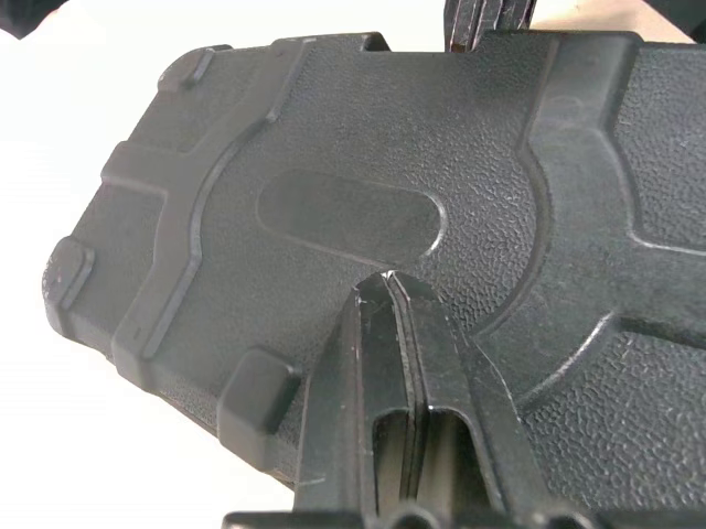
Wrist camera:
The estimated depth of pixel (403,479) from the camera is 6.3cm.
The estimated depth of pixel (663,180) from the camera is 9.6cm.
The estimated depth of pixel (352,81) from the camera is 14.7cm.
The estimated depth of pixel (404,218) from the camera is 12.0cm.
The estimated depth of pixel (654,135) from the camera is 10.1cm.
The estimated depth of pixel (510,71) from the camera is 12.1cm.
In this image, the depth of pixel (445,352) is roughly 6.8cm.
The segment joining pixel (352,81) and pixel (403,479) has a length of 12.7cm.
